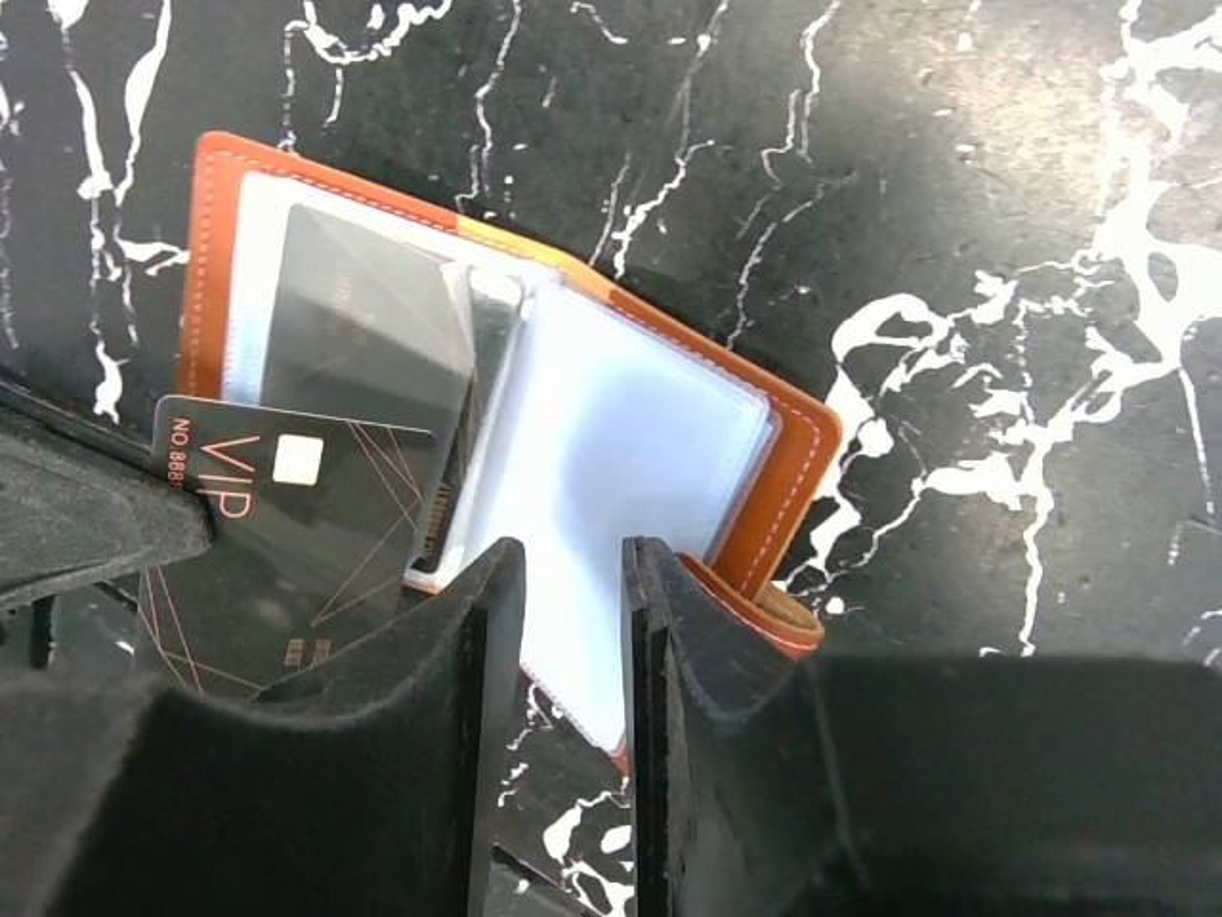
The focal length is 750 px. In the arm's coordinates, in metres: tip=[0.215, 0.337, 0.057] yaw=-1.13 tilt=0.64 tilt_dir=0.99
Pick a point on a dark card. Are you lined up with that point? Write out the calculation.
Dark card: at (316, 497)
Going straight down, the gripper lands at: (611, 506)
Offset right in the image ≈ -0.056 m
Offset up in the image ≈ 0.005 m
Image right, in the arm's axes = (cos(yaw), sin(yaw)) = (cos(-1.13), sin(-1.13)) = (0.427, -0.904)
Image up, in the arm's axes = (-sin(yaw), cos(yaw)) = (0.904, 0.427)
Move = offset right * image right + offset up * image up = -0.056 * (0.427, -0.904) + 0.005 * (0.904, 0.427) = (-0.019, 0.053) m
Goal = tip + move = (0.215, 0.337) + (-0.019, 0.053) = (0.196, 0.390) m
Distance to move = sqrt((-0.019)^2 + 0.053^2) = 0.056 m
Lined up (within 0.02 m)? 0.056 >= 0.02, so no
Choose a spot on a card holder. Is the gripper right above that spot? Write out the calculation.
Card holder: at (631, 428)
Going straight down, the gripper lands at: (611, 506)
Offset right in the image ≈ 0.004 m
Offset up in the image ≈ 0.018 m
Image right, in the arm's axes = (cos(yaw), sin(yaw)) = (cos(-1.13), sin(-1.13)) = (0.427, -0.904)
Image up, in the arm's axes = (-sin(yaw), cos(yaw)) = (0.904, 0.427)
Move = offset right * image right + offset up * image up = 0.004 * (0.427, -0.904) + 0.018 * (0.904, 0.427) = (0.018, 0.004) m
Goal = tip + move = (0.215, 0.337) + (0.018, 0.004) = (0.233, 0.341) m
Distance to move = sqrt(0.018^2 + 0.004^2) = 0.018 m
Lined up (within 0.02 m)? 0.018 < 0.02, so yes
